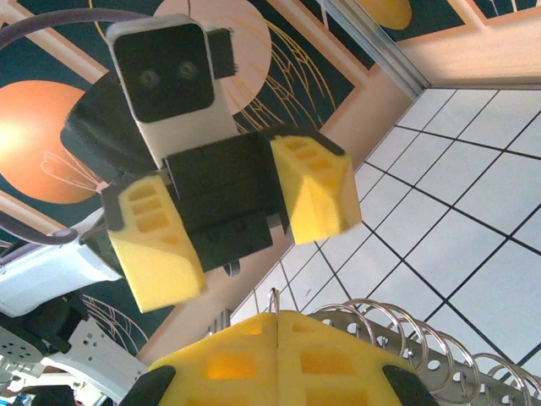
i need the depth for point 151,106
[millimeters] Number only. 163
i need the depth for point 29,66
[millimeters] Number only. 649
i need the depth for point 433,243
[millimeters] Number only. 457
